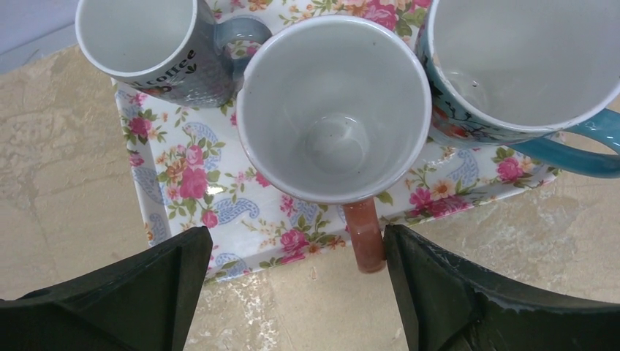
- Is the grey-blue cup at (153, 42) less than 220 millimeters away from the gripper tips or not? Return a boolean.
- true
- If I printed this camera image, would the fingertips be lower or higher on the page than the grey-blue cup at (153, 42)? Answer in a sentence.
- The fingertips are lower in the camera image.
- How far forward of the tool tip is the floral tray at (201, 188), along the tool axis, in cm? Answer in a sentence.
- Along the tool axis, the floral tray at (201, 188) sits beyond the tool tip by 7.6 centimeters.
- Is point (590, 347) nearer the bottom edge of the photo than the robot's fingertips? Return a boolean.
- True.
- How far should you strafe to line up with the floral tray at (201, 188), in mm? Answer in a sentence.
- Centering the tool tip on the floral tray at (201, 188) calls for a sideways translation of 80 millimeters left.
